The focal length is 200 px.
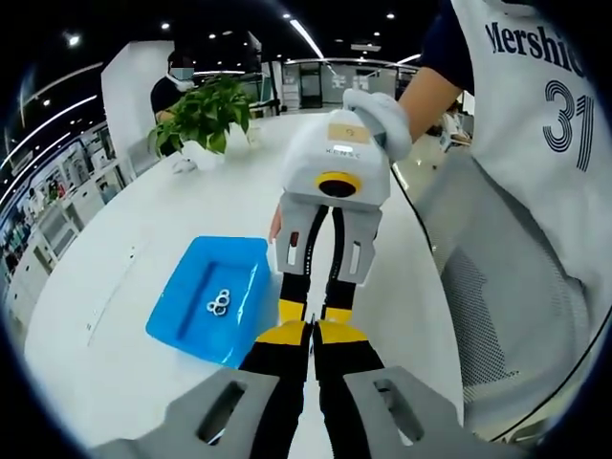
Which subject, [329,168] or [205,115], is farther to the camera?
[205,115]

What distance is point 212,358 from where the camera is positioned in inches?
5.66

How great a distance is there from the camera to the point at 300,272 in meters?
0.16

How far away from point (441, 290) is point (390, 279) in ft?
0.27

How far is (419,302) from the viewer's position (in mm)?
229

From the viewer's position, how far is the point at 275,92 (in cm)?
152.3

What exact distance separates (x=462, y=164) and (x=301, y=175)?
0.35 metres

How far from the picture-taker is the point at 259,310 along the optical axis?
0.24 meters

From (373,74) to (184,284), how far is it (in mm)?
6787

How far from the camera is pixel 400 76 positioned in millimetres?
4264

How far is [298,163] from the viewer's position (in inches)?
4.35

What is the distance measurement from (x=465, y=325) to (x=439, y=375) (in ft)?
0.30

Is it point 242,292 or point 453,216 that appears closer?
point 242,292

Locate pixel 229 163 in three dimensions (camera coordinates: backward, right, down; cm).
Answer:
(-68.0, -29.4, -25.4)

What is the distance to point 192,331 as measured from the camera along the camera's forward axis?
8.25 inches

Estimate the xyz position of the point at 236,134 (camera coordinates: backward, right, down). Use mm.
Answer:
(-1122, -462, -617)

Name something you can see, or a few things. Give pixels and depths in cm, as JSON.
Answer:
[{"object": "potted plant", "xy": [203, 115], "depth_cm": 46.7}, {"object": "container", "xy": [191, 320], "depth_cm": 22.2}]

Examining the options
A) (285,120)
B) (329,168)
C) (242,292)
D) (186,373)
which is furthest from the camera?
(285,120)
